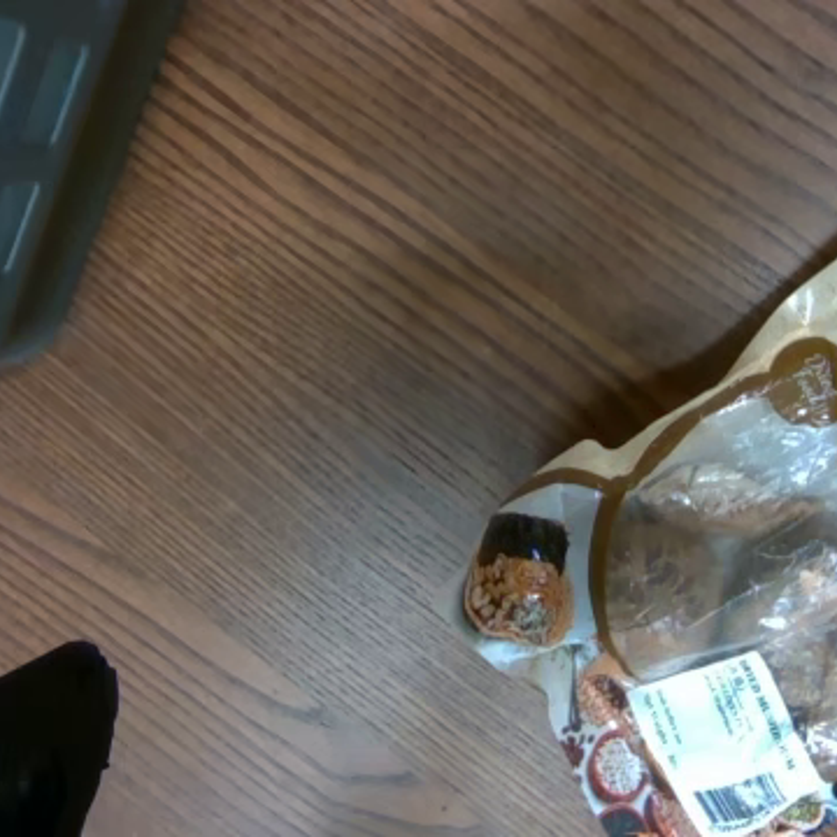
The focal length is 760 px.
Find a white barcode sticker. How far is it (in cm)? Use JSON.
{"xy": [724, 745], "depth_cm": 20.9}
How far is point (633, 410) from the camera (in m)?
0.223
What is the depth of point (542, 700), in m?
0.250
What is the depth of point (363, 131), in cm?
22.2
